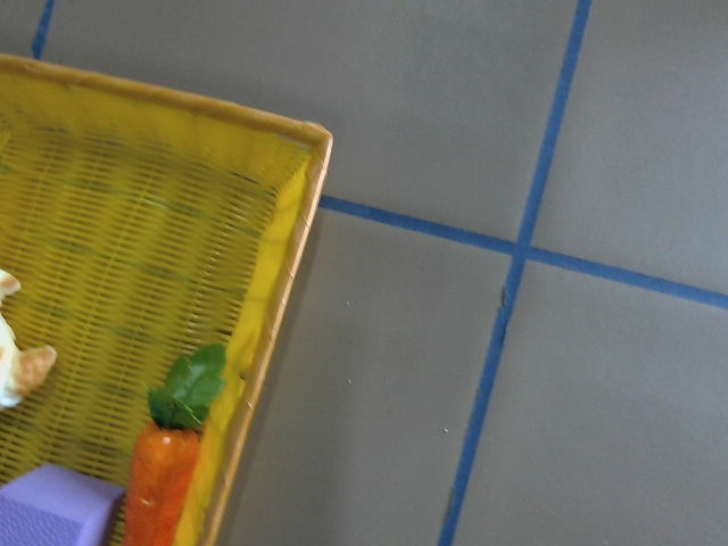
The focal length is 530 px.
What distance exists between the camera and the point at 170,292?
0.382m

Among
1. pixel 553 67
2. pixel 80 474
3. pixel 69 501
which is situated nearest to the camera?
pixel 69 501

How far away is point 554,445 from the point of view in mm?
373

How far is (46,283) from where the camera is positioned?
0.385 meters

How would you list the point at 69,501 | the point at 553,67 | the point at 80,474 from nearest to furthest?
the point at 69,501
the point at 80,474
the point at 553,67

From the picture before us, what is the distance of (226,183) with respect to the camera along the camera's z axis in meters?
0.385

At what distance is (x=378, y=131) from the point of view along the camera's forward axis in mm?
394

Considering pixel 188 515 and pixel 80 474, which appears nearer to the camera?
pixel 188 515

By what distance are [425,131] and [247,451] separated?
269mm

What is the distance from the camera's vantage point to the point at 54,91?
35.1 cm

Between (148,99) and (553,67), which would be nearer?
(148,99)

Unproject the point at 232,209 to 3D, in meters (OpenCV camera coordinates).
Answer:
(-0.097, -0.045, 0.385)

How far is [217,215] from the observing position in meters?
0.385

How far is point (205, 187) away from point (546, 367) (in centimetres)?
28.0

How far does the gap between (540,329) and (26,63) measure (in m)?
0.390

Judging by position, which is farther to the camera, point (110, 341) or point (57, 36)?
point (57, 36)

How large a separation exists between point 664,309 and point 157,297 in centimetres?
36.6

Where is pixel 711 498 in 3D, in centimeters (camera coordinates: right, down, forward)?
(24.3, 16.0, 36.7)

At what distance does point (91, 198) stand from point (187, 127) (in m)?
0.098

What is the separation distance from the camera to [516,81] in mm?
393

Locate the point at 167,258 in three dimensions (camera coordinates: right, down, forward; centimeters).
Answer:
(-14.4, -0.9, 38.3)

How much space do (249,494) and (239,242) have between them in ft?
0.595

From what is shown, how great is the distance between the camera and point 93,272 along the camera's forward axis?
383 millimetres
